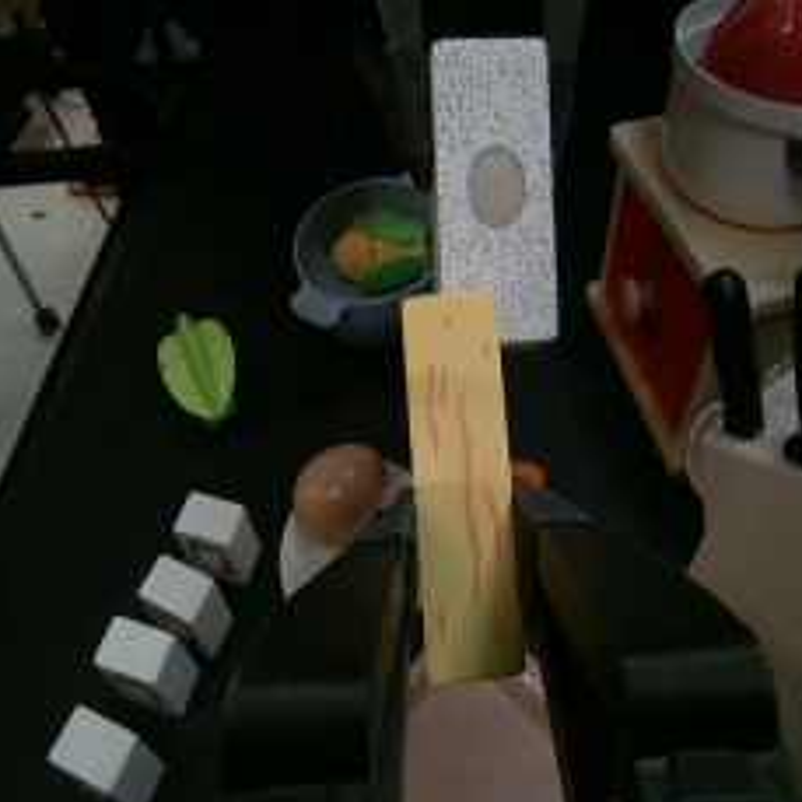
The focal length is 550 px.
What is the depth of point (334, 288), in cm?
44.8
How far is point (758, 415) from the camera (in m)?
0.235
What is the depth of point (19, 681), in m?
0.310
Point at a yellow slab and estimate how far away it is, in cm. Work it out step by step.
Position in the image: (453, 341)
Edge pixels: (416, 490), (511, 482)
Apparent size = sqrt((511 - 416)**2 + (490 - 482)**2) = 95 px
Physical size ~ 2.2 cm
Depth = focal length * physical size / apparent size = 550 * 2.2 / 95 = 12.7 cm
